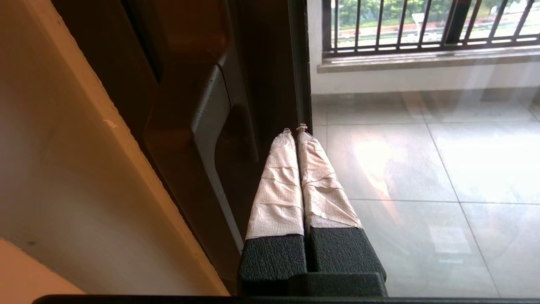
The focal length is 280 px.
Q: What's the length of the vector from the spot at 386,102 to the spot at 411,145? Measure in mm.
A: 330 millimetres
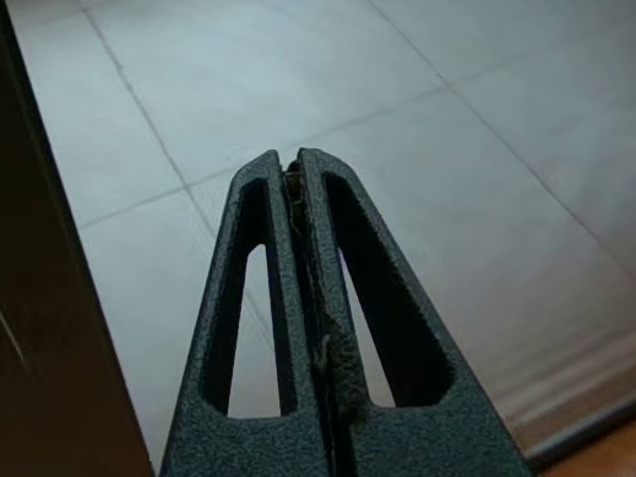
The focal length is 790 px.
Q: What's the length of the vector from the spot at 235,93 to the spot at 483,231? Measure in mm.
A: 536 millimetres
